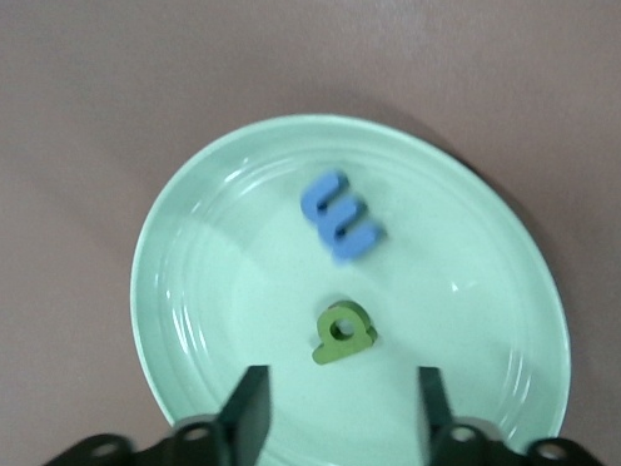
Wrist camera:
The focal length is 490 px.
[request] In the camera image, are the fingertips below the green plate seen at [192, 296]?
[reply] Yes.
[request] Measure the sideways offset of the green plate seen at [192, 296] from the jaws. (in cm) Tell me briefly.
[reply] Estimate: 8.1 cm to the left.
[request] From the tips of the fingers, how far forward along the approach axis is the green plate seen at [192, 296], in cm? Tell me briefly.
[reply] That'd be 8.3 cm.
